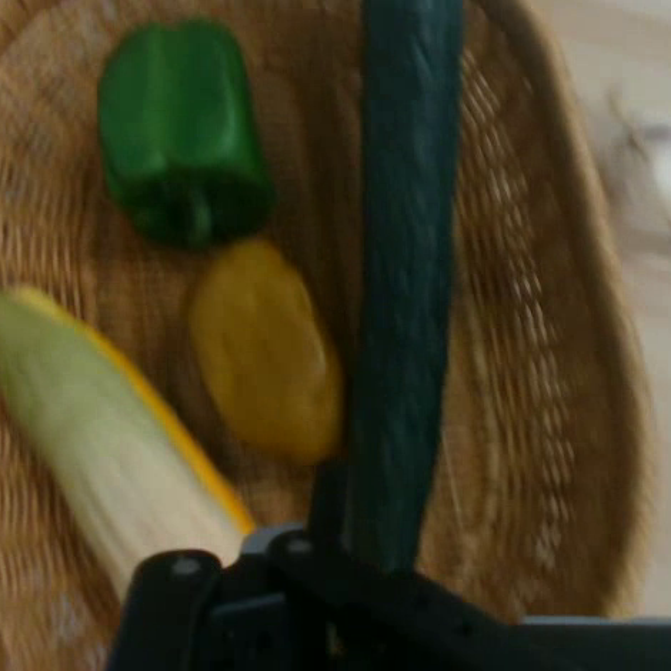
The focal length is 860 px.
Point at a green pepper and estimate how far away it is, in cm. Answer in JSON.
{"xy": [186, 170], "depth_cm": 33.5}
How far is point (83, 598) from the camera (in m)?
0.33
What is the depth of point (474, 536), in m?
0.34
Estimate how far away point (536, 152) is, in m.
0.34
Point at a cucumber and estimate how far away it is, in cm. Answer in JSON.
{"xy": [411, 22], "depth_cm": 29.4}
